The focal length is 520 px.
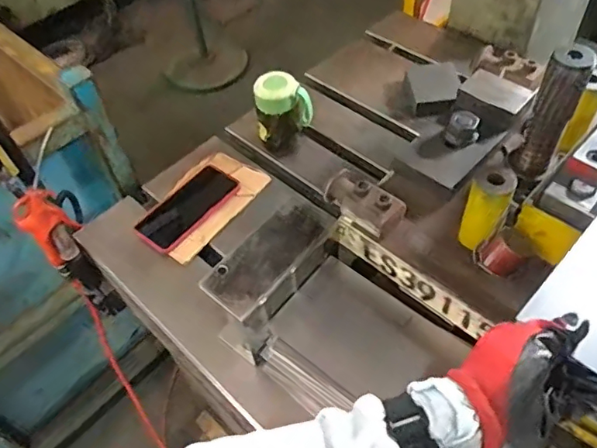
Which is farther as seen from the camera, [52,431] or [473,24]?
[52,431]

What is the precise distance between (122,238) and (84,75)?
1.074ft

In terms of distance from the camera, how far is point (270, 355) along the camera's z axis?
2.050 ft

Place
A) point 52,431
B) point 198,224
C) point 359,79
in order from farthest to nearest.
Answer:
point 52,431
point 359,79
point 198,224

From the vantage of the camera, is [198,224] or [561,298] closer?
[561,298]

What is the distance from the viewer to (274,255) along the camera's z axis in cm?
60.0

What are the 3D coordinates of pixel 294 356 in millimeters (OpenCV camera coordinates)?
(-5, 158, 622)

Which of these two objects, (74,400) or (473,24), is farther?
(74,400)

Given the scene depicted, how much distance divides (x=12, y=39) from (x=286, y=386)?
1027mm

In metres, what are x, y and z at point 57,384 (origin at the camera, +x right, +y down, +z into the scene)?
(-0.646, 0.430, 1.406)

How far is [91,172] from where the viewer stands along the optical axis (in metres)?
1.132

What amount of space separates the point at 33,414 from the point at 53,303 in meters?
0.379

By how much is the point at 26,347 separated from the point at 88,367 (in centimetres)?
29.3

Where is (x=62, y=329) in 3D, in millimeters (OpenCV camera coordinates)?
(-576, 258, 1278)

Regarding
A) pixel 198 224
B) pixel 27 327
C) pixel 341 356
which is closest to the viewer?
pixel 341 356

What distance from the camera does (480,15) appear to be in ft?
3.281

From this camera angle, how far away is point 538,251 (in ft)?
1.784

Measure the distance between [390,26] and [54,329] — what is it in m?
1.036

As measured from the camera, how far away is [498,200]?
508 mm

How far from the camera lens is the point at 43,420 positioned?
143.3 cm

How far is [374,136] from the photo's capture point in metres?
0.878

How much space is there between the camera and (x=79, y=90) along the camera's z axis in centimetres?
93.8

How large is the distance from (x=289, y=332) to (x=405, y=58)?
0.658 metres
